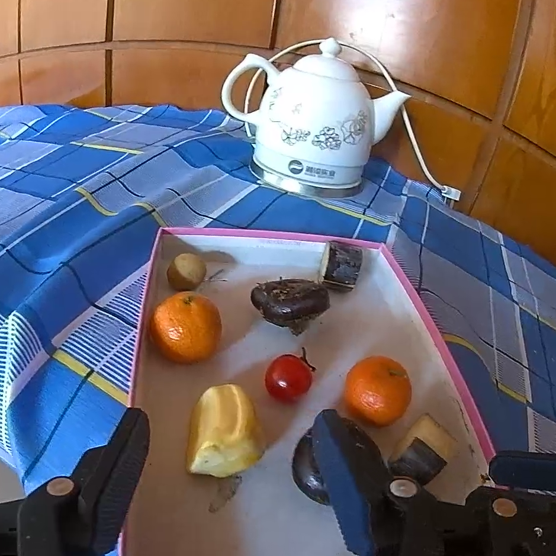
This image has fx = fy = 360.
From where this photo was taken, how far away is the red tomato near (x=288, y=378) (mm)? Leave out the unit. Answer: 189
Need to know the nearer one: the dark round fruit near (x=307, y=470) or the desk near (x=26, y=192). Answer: dark round fruit
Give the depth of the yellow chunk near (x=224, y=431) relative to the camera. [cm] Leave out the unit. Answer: 15.2
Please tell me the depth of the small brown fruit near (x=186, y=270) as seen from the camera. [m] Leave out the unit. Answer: 0.247
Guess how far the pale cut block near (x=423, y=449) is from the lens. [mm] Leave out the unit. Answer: 154
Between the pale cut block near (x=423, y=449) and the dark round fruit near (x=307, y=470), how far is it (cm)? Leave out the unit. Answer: 6.2
